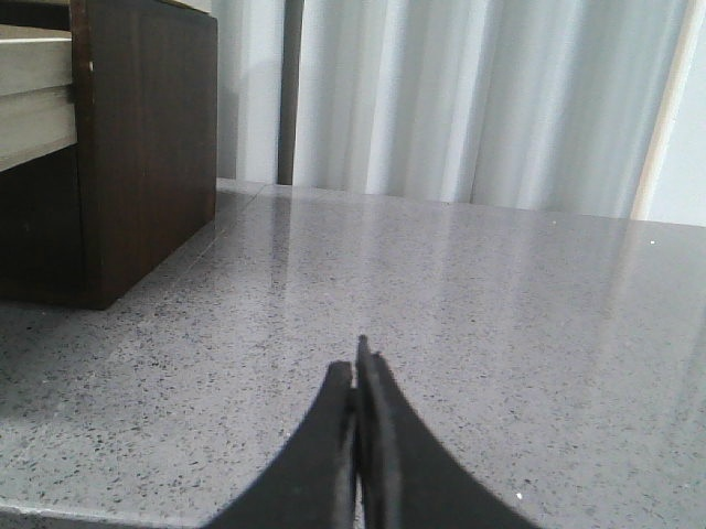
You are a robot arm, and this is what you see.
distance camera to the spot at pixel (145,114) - 396 millimeters
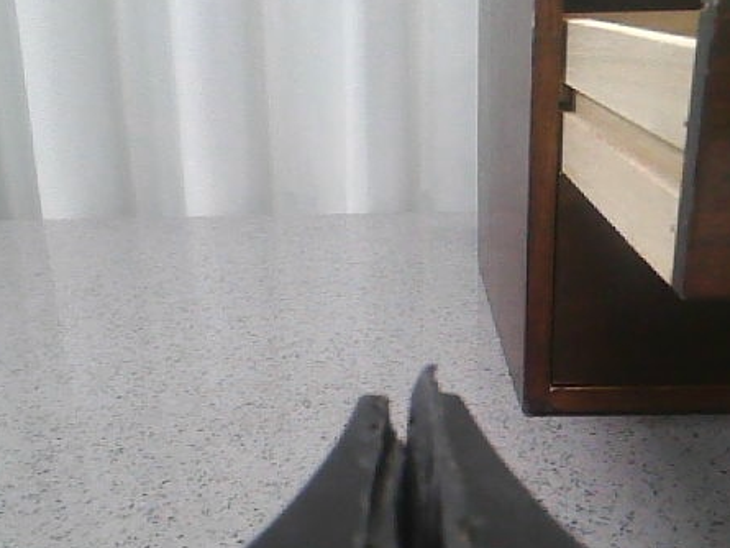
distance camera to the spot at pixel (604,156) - 272 millimeters
